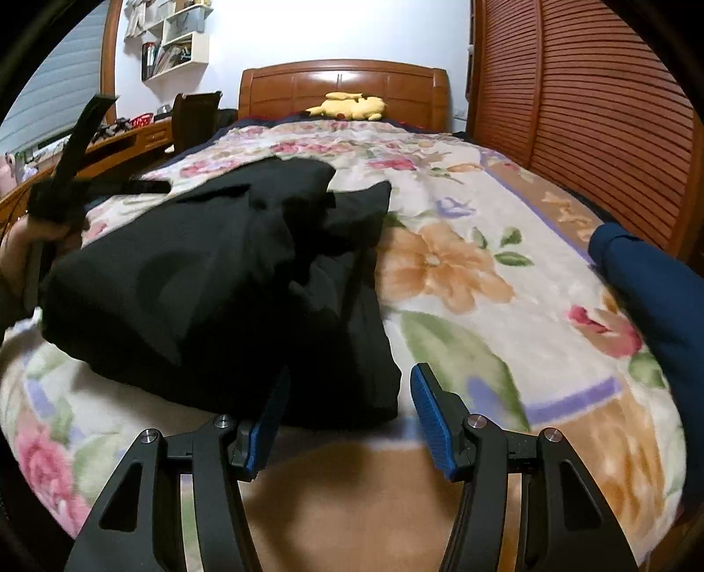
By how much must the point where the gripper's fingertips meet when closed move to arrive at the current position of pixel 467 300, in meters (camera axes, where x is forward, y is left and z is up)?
(0.067, -0.091, 0.035)

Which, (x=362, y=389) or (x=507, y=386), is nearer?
(x=362, y=389)

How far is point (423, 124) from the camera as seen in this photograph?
4.666 feet

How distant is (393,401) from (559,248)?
0.321 meters

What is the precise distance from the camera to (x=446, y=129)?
1431mm

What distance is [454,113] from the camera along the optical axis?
1.433 m

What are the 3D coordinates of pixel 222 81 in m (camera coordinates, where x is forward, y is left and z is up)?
(1.401, 0.951, 1.659)

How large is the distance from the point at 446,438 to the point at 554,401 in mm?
113

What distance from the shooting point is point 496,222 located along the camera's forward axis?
320 millimetres

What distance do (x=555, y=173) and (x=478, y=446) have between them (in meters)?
0.914

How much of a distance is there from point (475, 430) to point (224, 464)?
7.1 centimetres

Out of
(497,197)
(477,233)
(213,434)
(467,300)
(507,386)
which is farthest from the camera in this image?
(497,197)

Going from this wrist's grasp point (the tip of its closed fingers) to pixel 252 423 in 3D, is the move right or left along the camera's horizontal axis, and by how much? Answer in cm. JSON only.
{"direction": "left", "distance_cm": 3.0}

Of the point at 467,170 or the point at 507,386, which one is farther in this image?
the point at 467,170

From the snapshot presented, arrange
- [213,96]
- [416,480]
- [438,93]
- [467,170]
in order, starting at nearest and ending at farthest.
[416,480] < [467,170] < [213,96] < [438,93]

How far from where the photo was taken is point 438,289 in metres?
0.206

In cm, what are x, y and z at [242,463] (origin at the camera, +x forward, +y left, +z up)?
(5.9, 2.8, -4.4)

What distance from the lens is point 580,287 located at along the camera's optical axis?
0.693 feet

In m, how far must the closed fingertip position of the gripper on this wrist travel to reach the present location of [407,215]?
0.244

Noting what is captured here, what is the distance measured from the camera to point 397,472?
9.7 cm

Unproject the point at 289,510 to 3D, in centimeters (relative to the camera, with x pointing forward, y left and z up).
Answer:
(8.3, 2.3, -8.5)

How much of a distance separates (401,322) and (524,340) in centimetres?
9.4

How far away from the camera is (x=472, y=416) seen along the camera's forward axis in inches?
2.90

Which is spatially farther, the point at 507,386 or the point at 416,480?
the point at 507,386

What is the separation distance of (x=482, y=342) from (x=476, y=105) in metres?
1.575

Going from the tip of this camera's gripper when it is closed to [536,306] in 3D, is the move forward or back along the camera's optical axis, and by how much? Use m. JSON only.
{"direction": "forward", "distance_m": 0.064}

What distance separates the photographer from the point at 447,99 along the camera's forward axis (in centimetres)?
133.6
